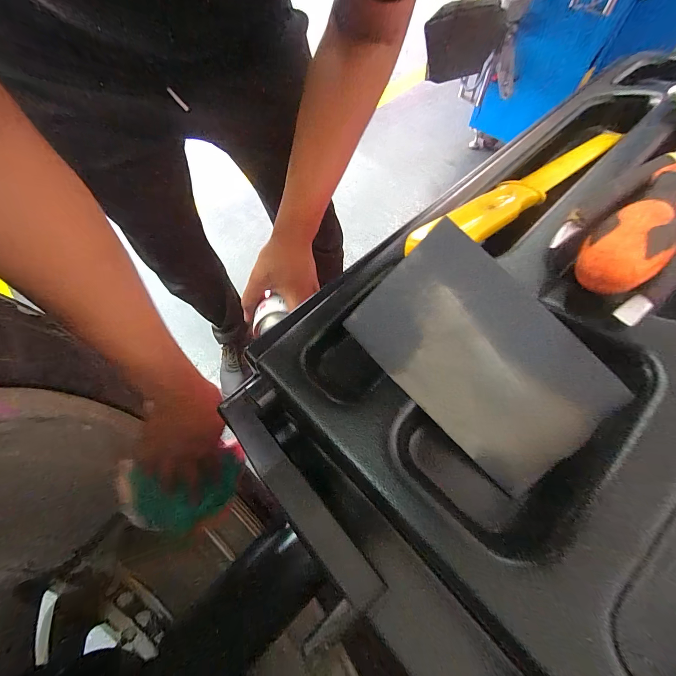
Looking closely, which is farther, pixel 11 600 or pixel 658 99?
pixel 11 600

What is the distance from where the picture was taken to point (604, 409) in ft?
0.411

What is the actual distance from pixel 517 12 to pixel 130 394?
4.991ft

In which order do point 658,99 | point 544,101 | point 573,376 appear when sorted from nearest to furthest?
point 573,376 → point 658,99 → point 544,101

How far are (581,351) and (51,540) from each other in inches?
19.44

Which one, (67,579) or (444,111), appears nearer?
(67,579)

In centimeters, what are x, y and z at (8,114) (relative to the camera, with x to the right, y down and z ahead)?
(-21.1, -14.3, 19.2)

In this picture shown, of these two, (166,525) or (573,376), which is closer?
(573,376)

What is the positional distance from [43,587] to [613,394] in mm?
551

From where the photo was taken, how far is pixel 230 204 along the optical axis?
122.0 centimetres

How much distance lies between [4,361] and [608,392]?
37.5cm

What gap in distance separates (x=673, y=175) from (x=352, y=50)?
0.300 m

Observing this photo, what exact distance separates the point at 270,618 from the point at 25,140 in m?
0.548

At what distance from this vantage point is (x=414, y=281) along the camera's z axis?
0.439ft

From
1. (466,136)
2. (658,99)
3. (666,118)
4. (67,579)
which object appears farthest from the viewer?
(466,136)

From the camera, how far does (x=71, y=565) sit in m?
0.346

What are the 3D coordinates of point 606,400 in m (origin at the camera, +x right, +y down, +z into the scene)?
(0.112, 0.026, 0.125)

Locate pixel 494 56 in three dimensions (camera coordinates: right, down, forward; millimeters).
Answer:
(538, -971, 1037)

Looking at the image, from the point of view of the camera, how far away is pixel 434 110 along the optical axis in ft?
4.860

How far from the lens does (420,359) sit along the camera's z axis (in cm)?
13.9

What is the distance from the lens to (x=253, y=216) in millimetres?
1259

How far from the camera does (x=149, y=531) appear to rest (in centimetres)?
39.0

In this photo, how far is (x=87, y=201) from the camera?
0.241 m
